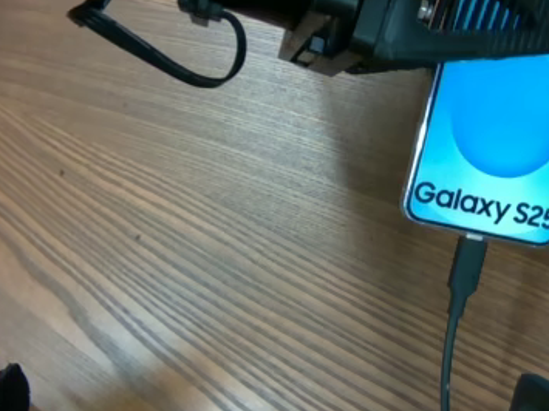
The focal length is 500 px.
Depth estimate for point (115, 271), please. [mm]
roughly 377 millimetres
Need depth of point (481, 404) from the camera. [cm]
roughly 25.3 centimetres
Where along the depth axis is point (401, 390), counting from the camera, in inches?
roughly 10.7 inches
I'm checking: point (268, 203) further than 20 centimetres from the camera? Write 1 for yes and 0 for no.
1
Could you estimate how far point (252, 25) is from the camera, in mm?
roughly 348 millimetres
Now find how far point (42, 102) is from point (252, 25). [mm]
roughly 214 millimetres
